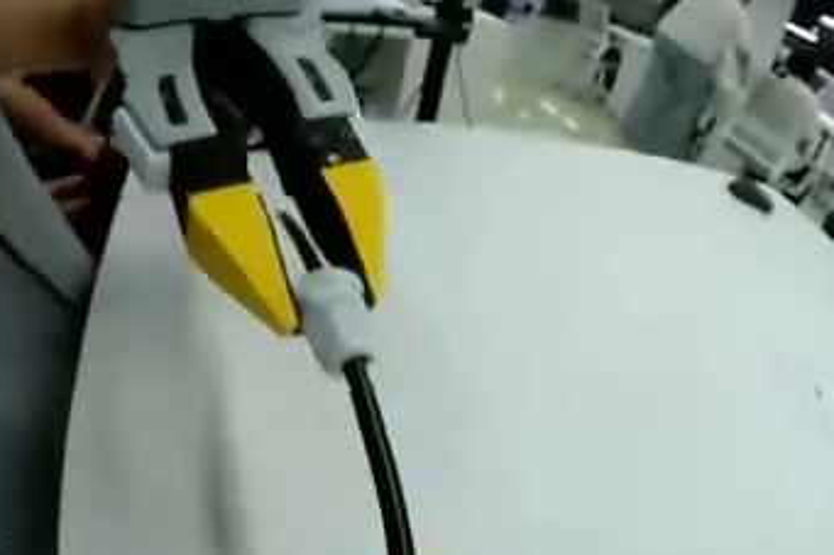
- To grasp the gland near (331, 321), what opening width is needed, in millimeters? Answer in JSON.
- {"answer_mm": 19}
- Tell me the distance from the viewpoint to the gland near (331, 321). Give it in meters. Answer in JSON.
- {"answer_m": 0.141}
